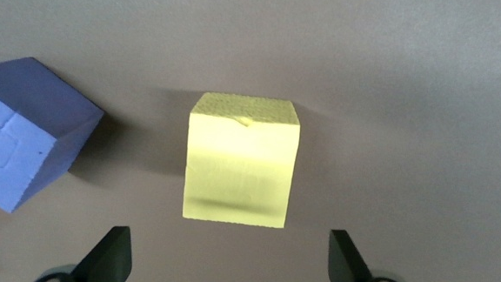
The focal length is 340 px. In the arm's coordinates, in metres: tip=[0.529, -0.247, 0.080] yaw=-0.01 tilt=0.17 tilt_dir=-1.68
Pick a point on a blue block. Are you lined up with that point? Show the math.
Blue block: pixel (33, 122)
Spot straight below the gripper: (234, 216)
Error right in the image ≈ -0.107 m
Error up in the image ≈ 0.057 m
Image right, in the arm's axes = (cos(yaw), sin(yaw)) = (cos(-0.01), sin(-0.01)) = (1.000, -0.010)
Image up, in the arm's axes = (-sin(yaw), cos(yaw)) = (0.010, 1.000)
Move = error right · image right + error up · image up = -0.107 · (1.000, -0.010) + 0.057 · (0.010, 1.000) = (-0.106, 0.058) m
Target = tip + move = (0.529, -0.247) + (-0.106, 0.058) = (0.423, -0.189) m
Distance to move = √((-0.106)² + 0.058²) = 0.121 m
Lined up (within 0.02 m)? 0.121 ≥ 0.02, so no
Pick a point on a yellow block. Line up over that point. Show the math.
Yellow block: pixel (243, 137)
Spot straight below the gripper: (234, 216)
Error right in the image ≈ 0.007 m
Error up in the image ≈ 0.047 m
Image right, in the arm's axes = (cos(yaw), sin(yaw)) = (cos(-0.01), sin(-0.01)) = (1.000, -0.010)
Image up, in the arm's axes = (-sin(yaw), cos(yaw)) = (0.010, 1.000)
Move = error right · image right + error up · image up = 0.007 · (1.000, -0.010) + 0.047 · (0.010, 1.000) = (0.007, 0.047) m
Target = tip + move = (0.529, -0.247) + (0.007, 0.047) = (0.536, -0.200) m
Distance to move = √(0.007² + 0.047²) = 0.048 m
Already lined up (within 0.02 m)? 0.048 ≥ 0.02, so no
